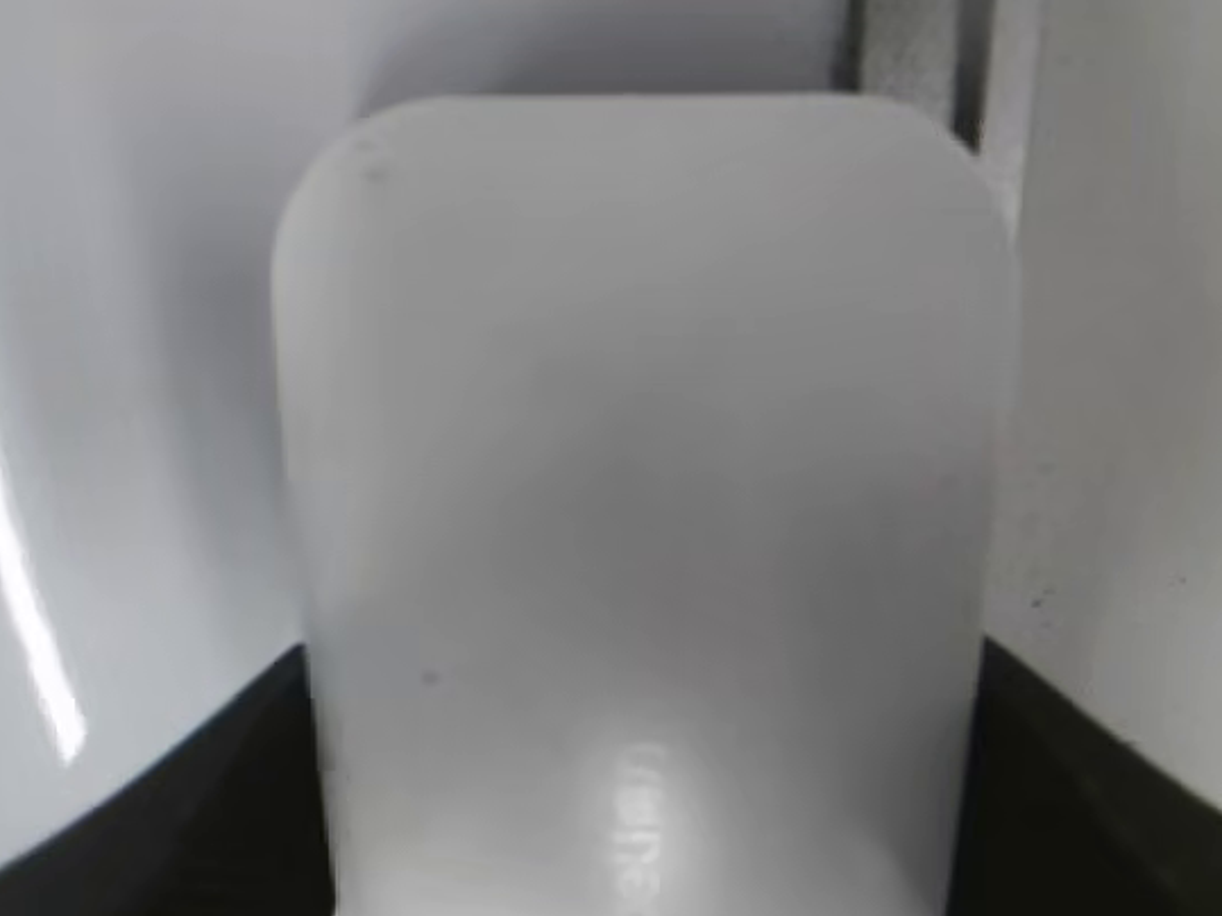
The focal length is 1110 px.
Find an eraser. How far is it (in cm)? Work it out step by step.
Location: (638, 472)
Endpoints: (307, 578), (980, 578)
Span in pixels = 980 - 307 = 673 px
True span ~ 5.8 cm
Distance from the camera = focal length * true span / span in pixels = 1110 * 5.8 / 673 = 9.6 cm
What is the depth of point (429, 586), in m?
0.10
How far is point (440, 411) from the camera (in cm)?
9.1
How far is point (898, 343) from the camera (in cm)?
9.1
